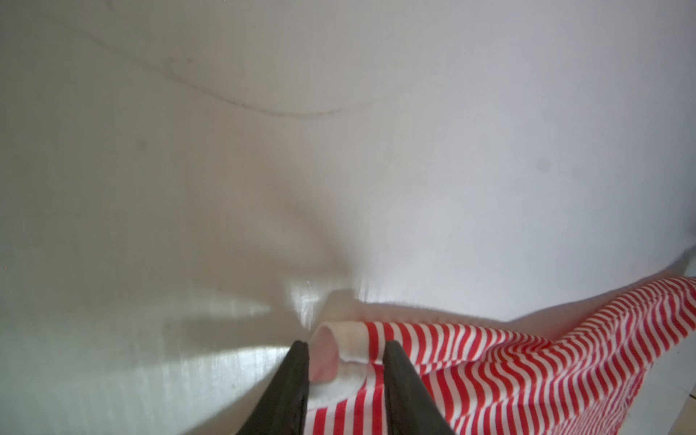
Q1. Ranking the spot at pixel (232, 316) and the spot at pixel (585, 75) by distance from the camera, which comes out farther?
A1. spot at pixel (585, 75)

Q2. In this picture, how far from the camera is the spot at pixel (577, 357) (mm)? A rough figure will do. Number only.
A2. 175

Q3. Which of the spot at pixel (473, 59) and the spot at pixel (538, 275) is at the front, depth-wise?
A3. spot at pixel (473, 59)

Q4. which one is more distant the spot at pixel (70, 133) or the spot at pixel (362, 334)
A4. spot at pixel (362, 334)

